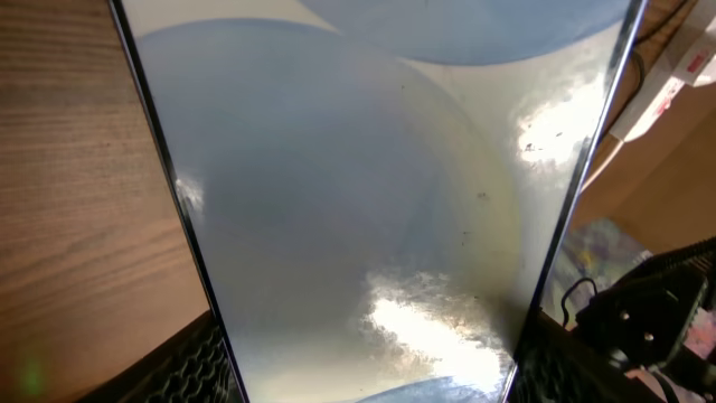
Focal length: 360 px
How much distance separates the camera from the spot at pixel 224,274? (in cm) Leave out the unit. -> 8.0
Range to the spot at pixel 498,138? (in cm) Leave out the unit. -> 6.5
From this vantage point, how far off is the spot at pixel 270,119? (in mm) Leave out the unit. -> 63
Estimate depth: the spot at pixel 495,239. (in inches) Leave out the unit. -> 3.0
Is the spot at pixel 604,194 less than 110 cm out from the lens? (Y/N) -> Y
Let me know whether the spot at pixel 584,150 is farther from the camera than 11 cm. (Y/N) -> N
